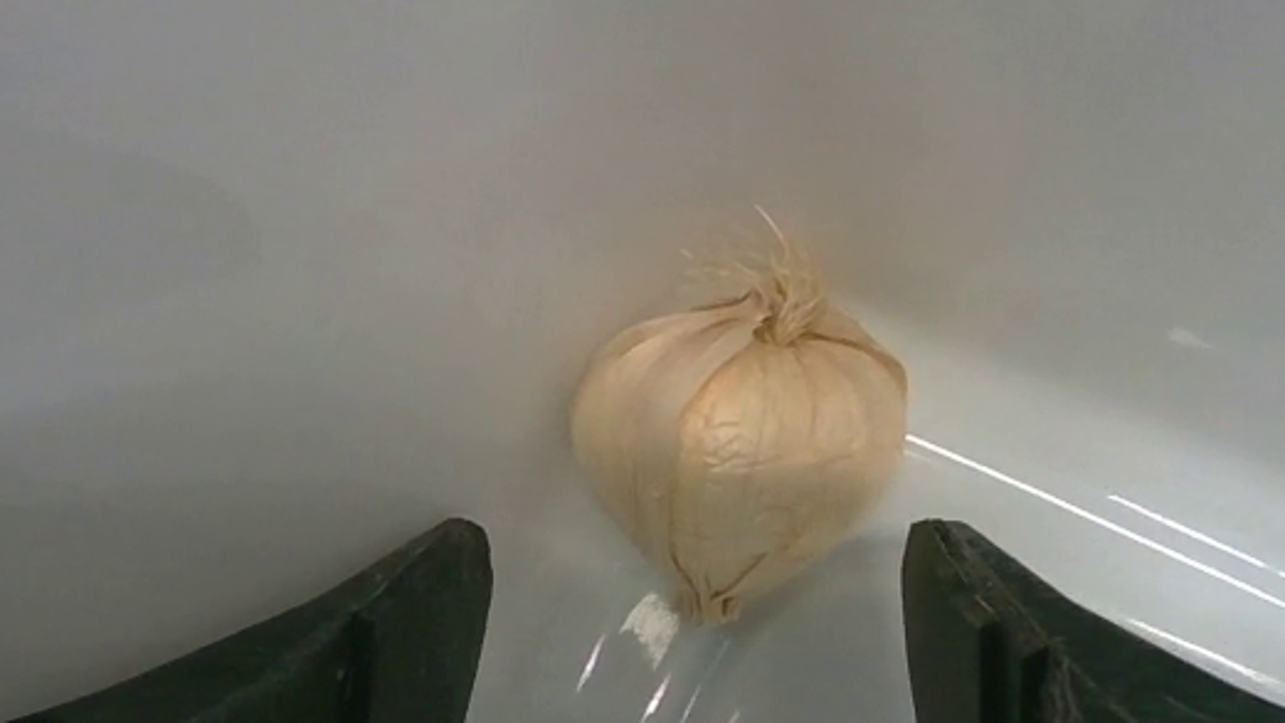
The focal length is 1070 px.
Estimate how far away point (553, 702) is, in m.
0.174
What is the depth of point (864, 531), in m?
0.179
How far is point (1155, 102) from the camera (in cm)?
19.0
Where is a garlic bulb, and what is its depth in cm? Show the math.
Position in the image: (738, 418)
Edges: (614, 518), (872, 339)
Span in pixels = sqrt((872 - 614)^2 + (518 - 339)^2) = 314 px
Physical span: about 4.7 cm
Depth = focal length * physical span / span in pixels = 1070 * 4.7 / 314 = 16.0 cm
